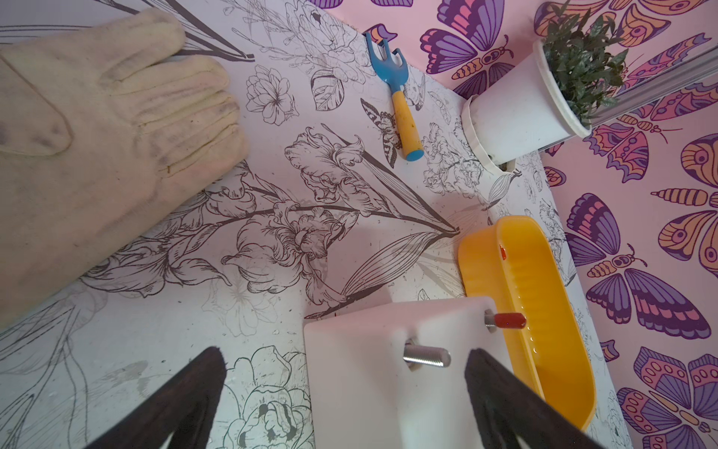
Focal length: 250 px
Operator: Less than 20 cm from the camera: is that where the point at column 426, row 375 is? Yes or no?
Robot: Yes.
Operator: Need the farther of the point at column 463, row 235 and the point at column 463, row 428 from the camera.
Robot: point at column 463, row 235
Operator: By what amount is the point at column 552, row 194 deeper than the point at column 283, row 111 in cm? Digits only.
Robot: 46.0
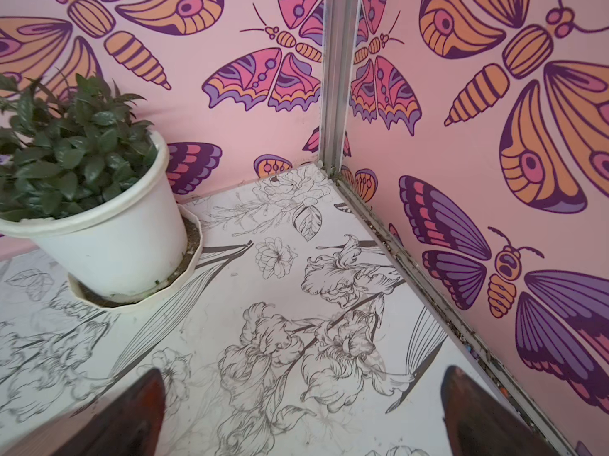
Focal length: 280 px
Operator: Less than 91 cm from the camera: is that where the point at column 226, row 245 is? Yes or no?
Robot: Yes.
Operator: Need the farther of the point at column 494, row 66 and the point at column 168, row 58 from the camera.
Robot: point at column 168, row 58
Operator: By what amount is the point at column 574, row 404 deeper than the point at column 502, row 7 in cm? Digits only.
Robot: 4.9
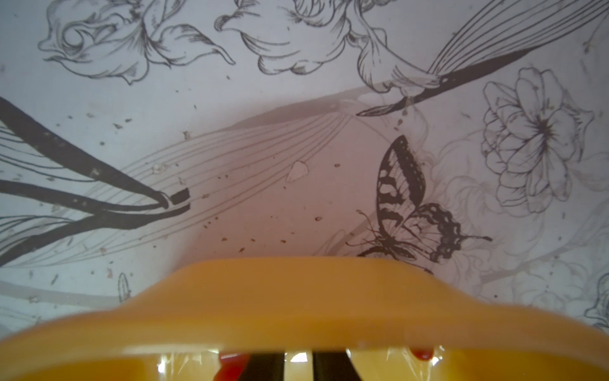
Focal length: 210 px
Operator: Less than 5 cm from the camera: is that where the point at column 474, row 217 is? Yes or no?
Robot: No.
